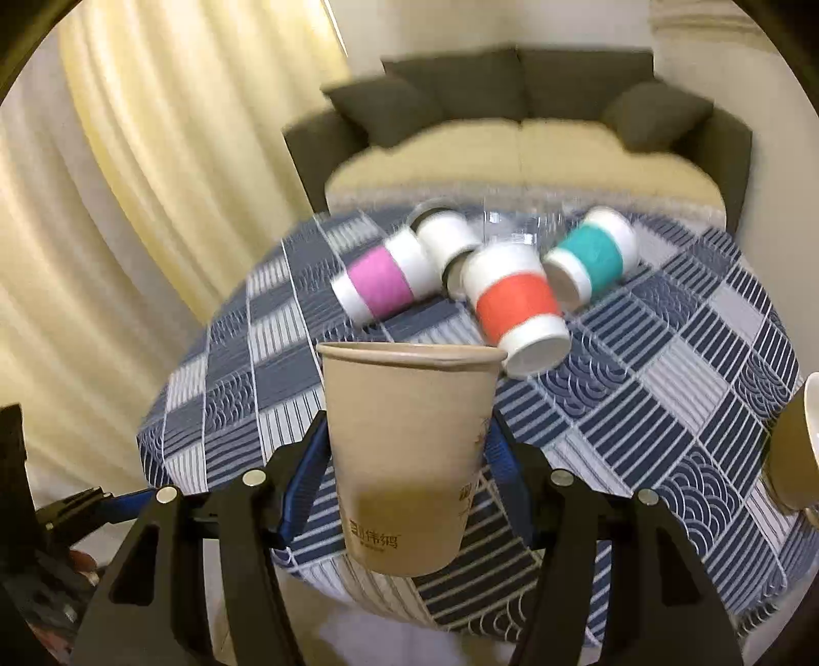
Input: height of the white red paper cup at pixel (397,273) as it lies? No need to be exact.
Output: 0.07 m.
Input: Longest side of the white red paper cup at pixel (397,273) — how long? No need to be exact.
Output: 0.09 m.
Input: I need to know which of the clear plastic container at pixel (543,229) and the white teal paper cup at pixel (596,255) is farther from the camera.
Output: The clear plastic container.
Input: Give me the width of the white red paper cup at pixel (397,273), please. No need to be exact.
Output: 0.06 m.
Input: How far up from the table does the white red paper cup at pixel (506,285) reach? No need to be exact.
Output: 0.07 m.
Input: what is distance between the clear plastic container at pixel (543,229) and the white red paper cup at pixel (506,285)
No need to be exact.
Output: 0.10 m.
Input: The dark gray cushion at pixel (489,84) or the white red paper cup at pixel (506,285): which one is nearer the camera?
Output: The white red paper cup.
